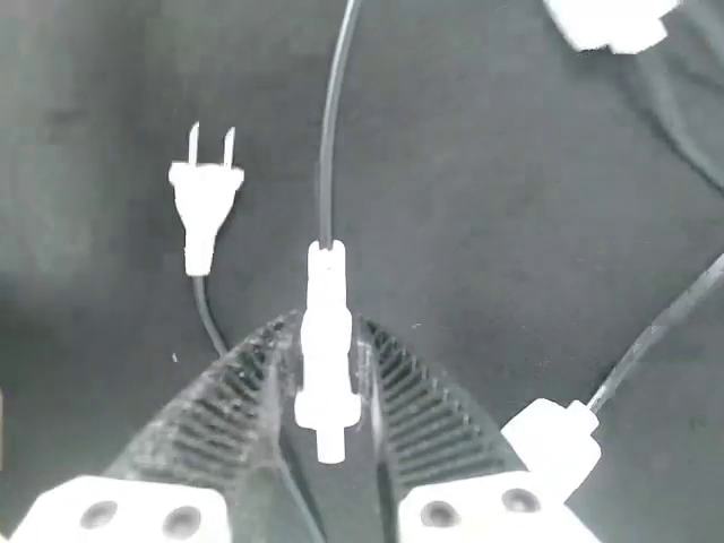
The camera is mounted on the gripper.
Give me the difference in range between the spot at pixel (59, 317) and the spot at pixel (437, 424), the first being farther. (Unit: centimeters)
about 11cm
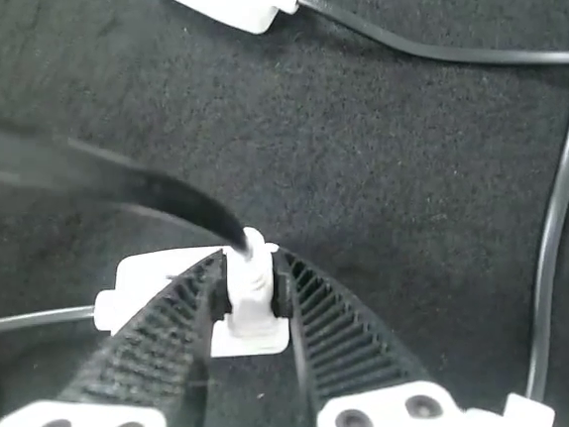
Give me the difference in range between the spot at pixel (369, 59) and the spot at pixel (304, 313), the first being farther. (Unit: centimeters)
about 4cm
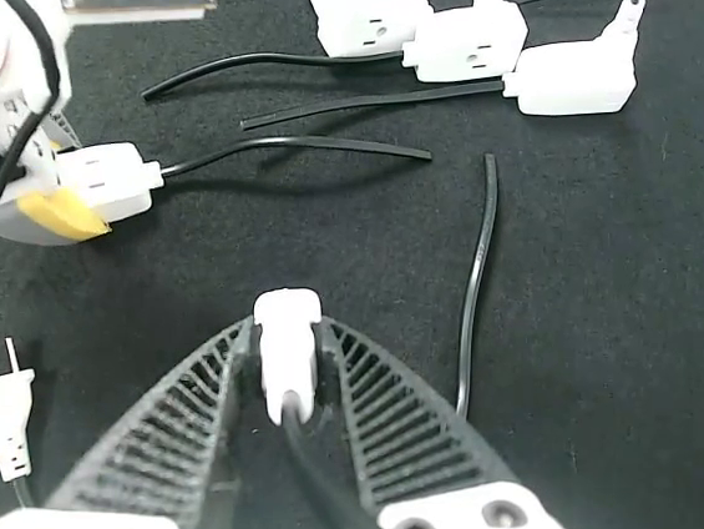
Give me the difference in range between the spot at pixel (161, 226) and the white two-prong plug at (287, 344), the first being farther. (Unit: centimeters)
about 12cm
